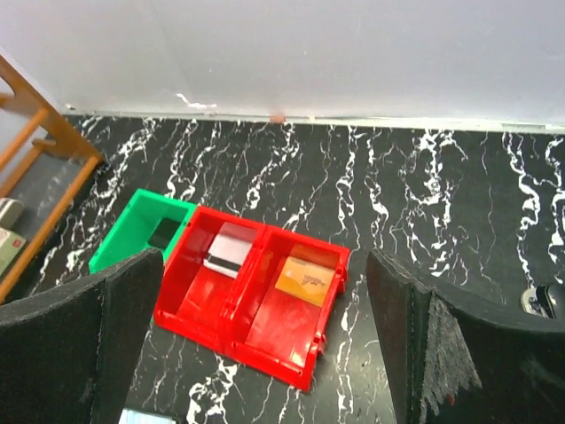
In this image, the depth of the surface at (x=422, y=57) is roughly 542 mm.
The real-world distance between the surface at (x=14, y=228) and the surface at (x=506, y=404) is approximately 838 mm.
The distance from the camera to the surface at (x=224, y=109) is 740 mm.
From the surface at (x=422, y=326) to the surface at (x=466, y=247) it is 471 mm.
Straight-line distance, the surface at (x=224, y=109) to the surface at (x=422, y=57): 395 mm.
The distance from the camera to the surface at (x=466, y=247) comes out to 502 mm.
